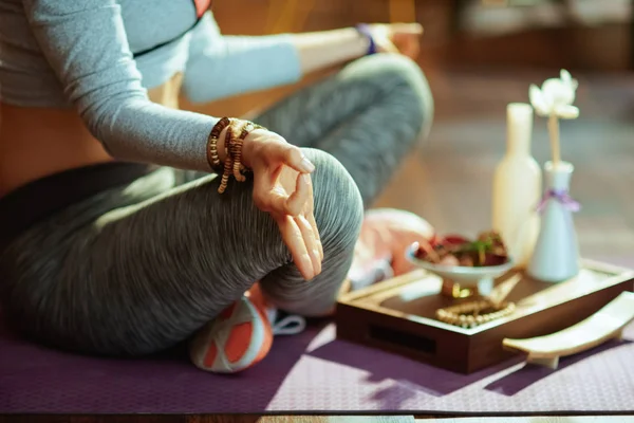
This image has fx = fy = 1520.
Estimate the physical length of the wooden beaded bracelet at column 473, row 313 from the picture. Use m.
0.10 m
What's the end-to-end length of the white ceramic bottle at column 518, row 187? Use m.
0.22 m
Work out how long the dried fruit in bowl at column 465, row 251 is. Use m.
0.11 m
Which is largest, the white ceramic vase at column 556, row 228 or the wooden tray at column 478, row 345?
the wooden tray
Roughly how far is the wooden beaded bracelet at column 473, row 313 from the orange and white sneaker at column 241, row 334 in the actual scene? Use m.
0.29 m
